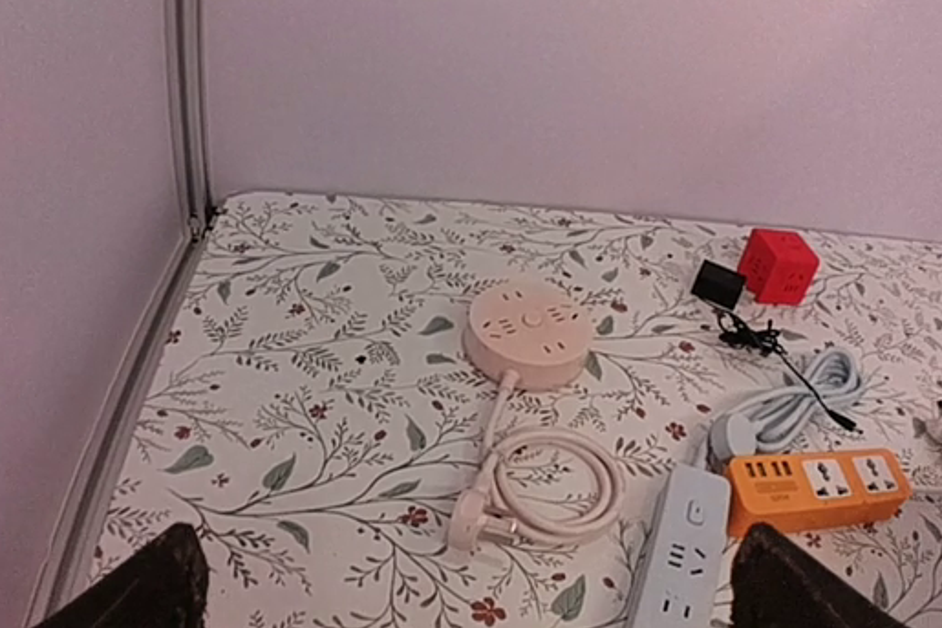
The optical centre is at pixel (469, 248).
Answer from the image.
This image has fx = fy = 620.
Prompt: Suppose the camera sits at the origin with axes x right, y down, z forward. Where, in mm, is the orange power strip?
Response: (256, 168, 365)

